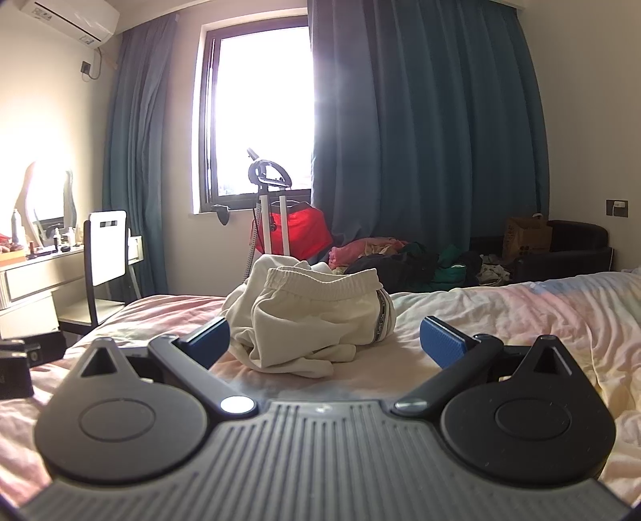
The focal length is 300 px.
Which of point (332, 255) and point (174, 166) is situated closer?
point (332, 255)

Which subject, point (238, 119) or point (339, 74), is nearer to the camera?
point (339, 74)

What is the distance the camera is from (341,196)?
5.495 ft

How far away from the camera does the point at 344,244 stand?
5.253 ft

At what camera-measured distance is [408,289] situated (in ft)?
3.98

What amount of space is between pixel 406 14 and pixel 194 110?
162.4cm

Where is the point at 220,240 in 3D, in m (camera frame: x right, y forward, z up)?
(-0.684, 1.848, 0.061)

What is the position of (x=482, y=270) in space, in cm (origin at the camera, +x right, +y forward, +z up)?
(78.7, 135.6, -10.3)

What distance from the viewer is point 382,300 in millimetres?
506

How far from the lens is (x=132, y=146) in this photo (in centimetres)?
167.4

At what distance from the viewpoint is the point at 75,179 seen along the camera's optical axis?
1.43 m

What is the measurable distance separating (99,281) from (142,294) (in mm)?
664

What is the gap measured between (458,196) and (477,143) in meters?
0.38

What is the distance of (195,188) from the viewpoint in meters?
1.87

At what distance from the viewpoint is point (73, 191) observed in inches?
55.79

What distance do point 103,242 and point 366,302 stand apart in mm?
1367

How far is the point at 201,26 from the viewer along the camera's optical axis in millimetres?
1659

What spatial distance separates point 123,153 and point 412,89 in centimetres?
199.1

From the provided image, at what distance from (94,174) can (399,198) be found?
6.998 feet

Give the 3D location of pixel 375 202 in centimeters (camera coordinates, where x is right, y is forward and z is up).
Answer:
(28.3, 168.1, 27.0)
